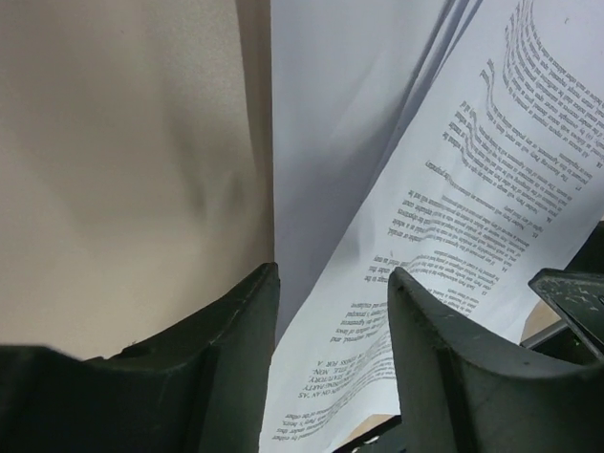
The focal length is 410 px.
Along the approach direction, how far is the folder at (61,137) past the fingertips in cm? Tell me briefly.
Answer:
Roughly 2.1 centimeters.
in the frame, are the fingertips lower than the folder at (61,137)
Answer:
Yes.
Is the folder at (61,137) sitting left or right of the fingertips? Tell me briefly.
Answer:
Going by the photo, left.
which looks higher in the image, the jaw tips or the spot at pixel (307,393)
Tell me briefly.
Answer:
The jaw tips are higher in the image.
